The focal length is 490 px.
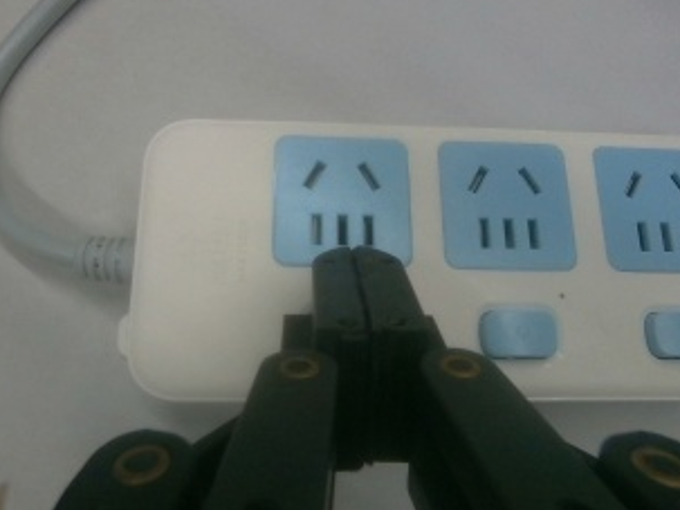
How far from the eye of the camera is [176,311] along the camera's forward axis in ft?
0.361

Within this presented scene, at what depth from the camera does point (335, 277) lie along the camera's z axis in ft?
0.284

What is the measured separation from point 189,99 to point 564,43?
0.131 m

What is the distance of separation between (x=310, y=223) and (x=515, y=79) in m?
0.100

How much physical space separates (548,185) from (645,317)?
39 millimetres

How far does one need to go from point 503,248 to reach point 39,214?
0.428 feet

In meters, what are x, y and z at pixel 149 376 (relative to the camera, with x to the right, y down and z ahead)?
(-0.043, 0.027, 0.107)

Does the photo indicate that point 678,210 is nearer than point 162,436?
No

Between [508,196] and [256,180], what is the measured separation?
63 millimetres

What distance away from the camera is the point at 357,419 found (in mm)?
78

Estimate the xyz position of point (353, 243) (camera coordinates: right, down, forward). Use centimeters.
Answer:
(0.3, -0.3, 11.8)

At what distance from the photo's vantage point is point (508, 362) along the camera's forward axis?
0.116 meters

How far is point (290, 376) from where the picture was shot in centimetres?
7.0

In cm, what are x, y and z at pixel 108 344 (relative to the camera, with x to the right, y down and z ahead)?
(-6.5, 2.5, 13.4)

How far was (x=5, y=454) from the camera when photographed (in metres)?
0.124

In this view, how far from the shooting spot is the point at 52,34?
0.494 ft

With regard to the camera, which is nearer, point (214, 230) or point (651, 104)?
point (214, 230)

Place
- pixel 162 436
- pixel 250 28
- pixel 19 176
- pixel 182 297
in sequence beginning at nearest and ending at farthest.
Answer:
pixel 162 436 < pixel 182 297 < pixel 19 176 < pixel 250 28

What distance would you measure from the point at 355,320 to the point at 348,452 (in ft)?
0.072

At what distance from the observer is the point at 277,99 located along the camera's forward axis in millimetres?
157

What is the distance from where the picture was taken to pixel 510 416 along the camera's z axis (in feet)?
0.203

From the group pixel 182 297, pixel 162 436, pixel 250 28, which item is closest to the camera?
pixel 162 436

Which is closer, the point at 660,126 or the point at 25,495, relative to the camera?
the point at 25,495
